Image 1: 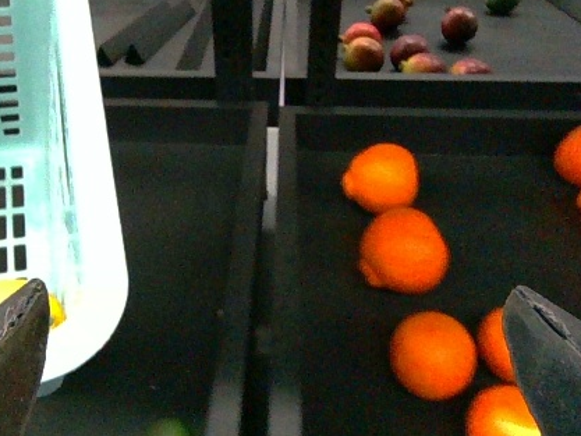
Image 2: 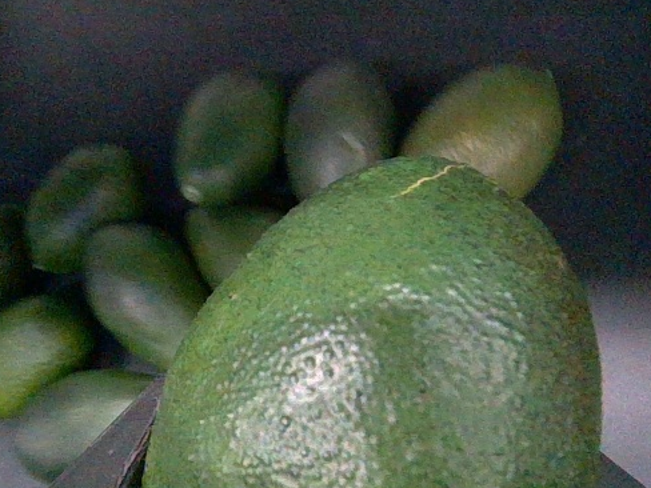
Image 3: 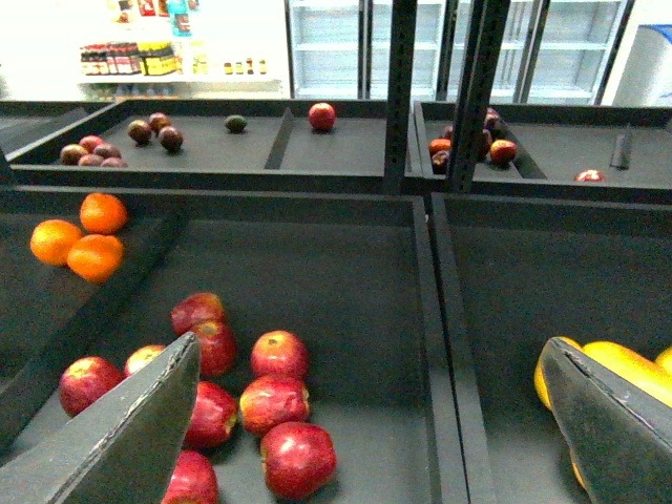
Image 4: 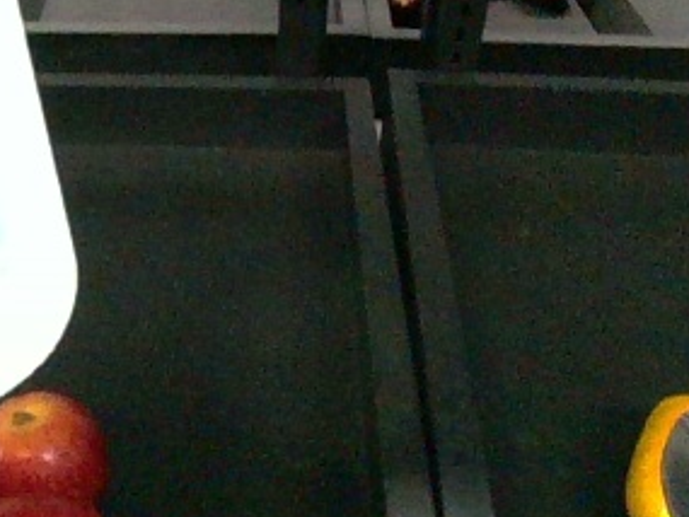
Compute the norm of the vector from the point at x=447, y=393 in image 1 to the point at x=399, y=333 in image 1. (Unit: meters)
That's roughly 0.064 m.
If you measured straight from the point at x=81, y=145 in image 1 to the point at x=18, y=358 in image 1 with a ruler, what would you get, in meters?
The distance is about 0.178 m.
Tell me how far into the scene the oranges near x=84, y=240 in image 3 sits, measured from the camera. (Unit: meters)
0.775 m from the camera.
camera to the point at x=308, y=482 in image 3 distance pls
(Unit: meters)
It's 0.428 m away.
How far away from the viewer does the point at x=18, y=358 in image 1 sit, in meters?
It's roughly 0.084 m from the lens.
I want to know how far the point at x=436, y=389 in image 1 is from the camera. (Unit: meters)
The depth is 0.509 m.
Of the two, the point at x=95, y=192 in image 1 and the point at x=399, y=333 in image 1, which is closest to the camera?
The point at x=95, y=192 in image 1, by the look of it.
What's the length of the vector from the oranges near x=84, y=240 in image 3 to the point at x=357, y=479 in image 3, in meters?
It comes to 0.644 m.
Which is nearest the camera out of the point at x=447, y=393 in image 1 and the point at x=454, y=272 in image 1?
Going with the point at x=447, y=393 in image 1.
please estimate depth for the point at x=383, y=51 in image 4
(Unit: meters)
Roughly 0.978 m from the viewpoint.
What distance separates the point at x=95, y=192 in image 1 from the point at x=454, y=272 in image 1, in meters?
The distance is about 0.521 m.
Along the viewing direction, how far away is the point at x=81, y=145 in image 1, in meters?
The depth is 0.245 m.
